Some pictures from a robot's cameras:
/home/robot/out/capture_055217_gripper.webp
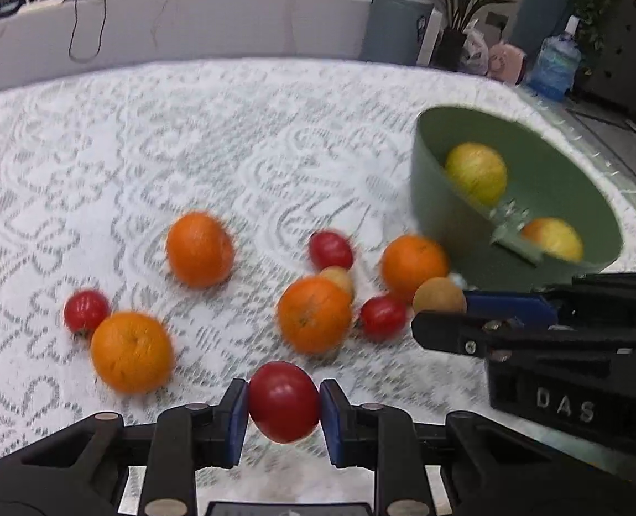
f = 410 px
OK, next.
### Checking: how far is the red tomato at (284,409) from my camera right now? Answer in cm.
13.5 centimeters

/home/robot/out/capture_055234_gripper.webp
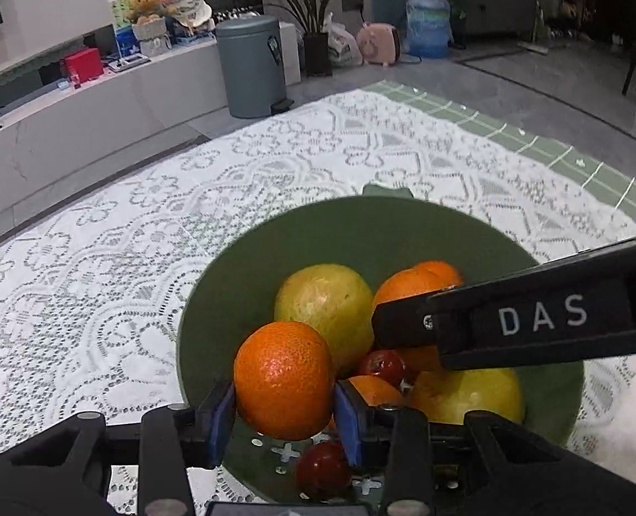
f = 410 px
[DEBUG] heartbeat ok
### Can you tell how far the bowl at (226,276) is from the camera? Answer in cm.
22.5 centimeters

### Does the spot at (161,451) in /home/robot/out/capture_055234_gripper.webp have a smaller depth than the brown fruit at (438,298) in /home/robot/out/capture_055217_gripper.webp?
yes

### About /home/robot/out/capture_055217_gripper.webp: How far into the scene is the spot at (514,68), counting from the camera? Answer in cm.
202.2 centimeters

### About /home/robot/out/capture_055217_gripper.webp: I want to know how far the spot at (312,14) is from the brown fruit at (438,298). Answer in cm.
176.2 centimeters

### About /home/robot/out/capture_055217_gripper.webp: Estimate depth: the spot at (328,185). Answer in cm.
36.7 centimeters

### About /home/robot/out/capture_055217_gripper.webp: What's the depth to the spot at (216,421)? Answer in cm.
10.6 centimeters

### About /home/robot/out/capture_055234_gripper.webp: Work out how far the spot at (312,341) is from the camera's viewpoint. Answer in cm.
14.7 centimeters

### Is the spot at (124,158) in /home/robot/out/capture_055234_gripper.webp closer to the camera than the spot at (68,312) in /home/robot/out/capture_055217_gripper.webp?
no

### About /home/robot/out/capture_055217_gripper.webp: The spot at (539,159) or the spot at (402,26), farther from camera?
the spot at (402,26)

